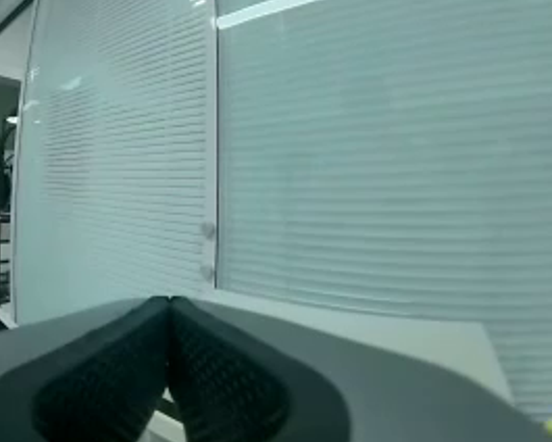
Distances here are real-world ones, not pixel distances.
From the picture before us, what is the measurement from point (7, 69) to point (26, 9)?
459 mm

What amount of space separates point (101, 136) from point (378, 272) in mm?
822

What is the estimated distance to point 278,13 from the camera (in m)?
0.597

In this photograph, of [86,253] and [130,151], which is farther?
[86,253]

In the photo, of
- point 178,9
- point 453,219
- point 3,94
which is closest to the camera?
point 453,219

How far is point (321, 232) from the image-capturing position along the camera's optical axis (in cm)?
61.2

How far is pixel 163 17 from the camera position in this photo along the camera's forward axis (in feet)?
2.341

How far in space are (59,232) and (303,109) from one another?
35.95 inches

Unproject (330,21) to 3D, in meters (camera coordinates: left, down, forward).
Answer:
(-0.128, -0.377, 0.559)

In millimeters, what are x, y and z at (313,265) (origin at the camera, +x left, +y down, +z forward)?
(-71, 84, 622)

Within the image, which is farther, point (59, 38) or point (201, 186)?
point (59, 38)

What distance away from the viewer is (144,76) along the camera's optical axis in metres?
0.753

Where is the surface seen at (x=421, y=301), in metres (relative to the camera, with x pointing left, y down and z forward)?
(-0.247, 0.137, 0.552)

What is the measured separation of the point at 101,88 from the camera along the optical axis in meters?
0.823

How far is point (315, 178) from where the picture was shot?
1.991 ft

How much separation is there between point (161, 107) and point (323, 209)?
0.480 metres

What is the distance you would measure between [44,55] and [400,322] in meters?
1.493

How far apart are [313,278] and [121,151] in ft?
1.997

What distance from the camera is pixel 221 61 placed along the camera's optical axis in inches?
25.98

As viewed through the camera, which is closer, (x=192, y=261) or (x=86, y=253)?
(x=192, y=261)

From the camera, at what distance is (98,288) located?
2.831ft

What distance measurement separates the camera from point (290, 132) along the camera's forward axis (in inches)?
24.31

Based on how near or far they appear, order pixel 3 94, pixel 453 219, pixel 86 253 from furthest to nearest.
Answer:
pixel 3 94 → pixel 86 253 → pixel 453 219
